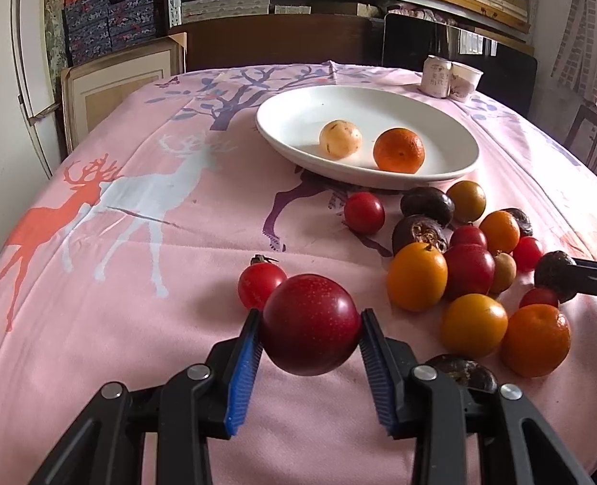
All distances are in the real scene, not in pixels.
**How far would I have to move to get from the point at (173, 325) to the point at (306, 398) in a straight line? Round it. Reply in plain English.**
About 3 inches apart.

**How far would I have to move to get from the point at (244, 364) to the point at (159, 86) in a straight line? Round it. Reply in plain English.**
About 27 inches apart.

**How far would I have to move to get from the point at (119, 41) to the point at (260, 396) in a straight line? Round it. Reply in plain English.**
About 62 inches apart.

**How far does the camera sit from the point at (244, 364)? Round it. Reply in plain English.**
I'd estimate 3 inches.

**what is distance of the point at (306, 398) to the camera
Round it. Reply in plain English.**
The point at (306, 398) sits about 5 inches away.

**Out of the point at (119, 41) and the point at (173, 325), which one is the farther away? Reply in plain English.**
Probably the point at (119, 41).

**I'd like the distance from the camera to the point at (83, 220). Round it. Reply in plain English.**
It's 9 inches away.

